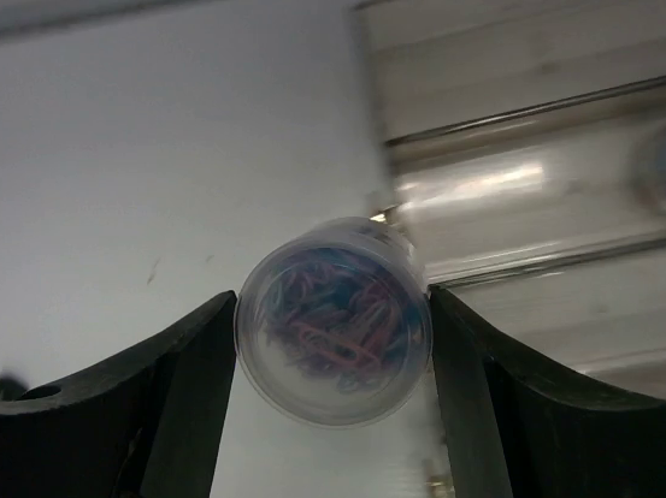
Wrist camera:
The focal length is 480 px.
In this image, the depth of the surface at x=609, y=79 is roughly 283 mm.
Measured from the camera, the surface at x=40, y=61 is 347 mm away.
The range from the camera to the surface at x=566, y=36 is 288 mm.
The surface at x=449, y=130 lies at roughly 298 mm from the camera.
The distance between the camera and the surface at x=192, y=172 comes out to 327 mm.
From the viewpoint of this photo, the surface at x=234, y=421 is 321 mm away.
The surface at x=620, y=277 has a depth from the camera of 282 mm.
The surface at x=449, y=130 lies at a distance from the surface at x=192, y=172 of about 174 mm.
